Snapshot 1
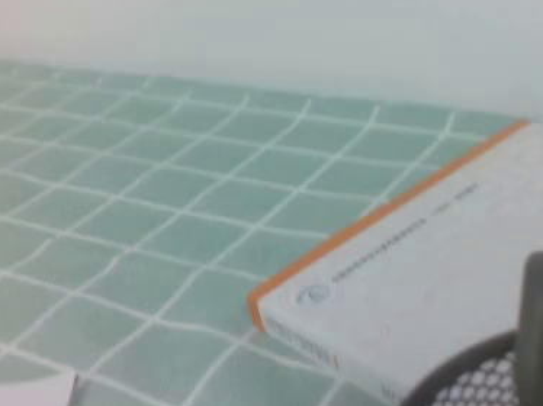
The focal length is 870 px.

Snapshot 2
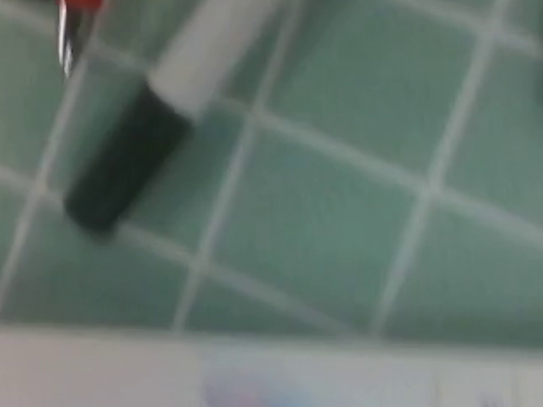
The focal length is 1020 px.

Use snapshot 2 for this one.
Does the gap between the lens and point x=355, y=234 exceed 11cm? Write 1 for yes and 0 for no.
1
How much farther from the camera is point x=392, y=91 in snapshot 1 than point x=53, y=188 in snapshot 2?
25.9cm
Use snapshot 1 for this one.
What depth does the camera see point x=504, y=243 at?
38.3cm
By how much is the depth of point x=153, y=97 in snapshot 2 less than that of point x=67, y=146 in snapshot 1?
33.8cm
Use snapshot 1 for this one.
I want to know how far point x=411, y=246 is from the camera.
39.7cm
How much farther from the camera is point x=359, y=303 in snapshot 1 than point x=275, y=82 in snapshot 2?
10.0cm
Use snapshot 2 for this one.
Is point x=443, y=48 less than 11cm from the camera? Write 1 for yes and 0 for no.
0
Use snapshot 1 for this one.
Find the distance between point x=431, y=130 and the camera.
51.9cm
